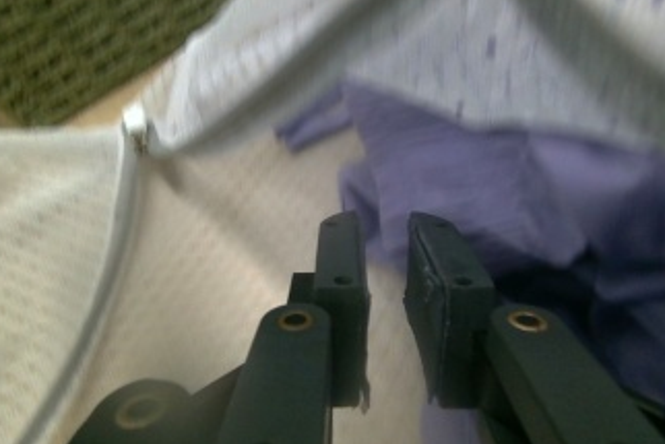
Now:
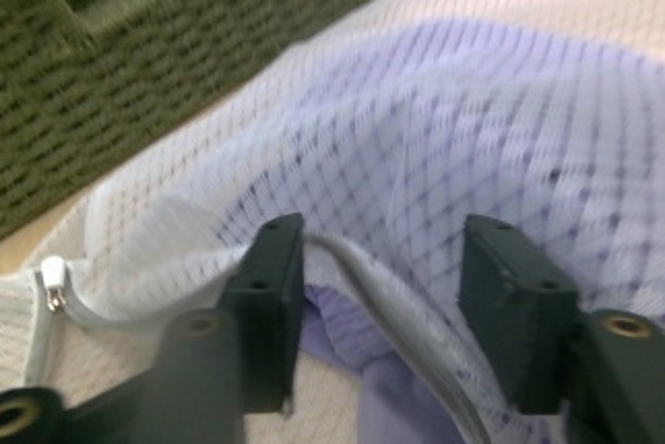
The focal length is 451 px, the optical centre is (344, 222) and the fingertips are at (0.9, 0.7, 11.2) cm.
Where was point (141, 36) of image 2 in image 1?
out of view
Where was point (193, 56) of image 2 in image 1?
out of view
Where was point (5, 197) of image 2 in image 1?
[91, 58]
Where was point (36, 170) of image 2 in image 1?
[122, 31]
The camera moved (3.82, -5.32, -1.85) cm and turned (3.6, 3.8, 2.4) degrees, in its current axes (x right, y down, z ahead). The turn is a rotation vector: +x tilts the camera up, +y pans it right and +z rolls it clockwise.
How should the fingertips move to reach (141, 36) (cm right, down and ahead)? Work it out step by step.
Match in image 1: out of view, so can't triangulate
Depth by eye ≈ 25.2 cm
Right of the camera = (x − centre x) × depth / focal length = (141 − 344) × 25.2 / 451 = -11.3 cm
Down from the camera = (y − centre y) × depth / focal length = (36 − 222) × 25.2 / 451 = -10.4 cm
Offset = (right, down, depth) − fingertips = (-11.3, -10.4, 25.2) − (0.9, 0.7, 11.2) = (-12.2, -11.1, 14.0) cm
Between the fingers? no
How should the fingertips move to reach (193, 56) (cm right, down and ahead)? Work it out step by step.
Match in image 1: out of view, so can't triangulate
Depth by eye ≈ 27.3 cm
Right of the camera = (x − centre x) × depth / focal length = (193 − 344) × 27.3 / 451 = -9.1 cm
Down from the camera = (y − centre y) × depth / focal length = (56 − 222) × 27.3 / 451 = -10.0 cm
Offset = (right, down, depth) − fingertips = (-9.1, -10.0, 27.3) − (0.9, 0.7, 11.2) = (-10.0, -10.7, 16.1) cm
Between the fingers? no
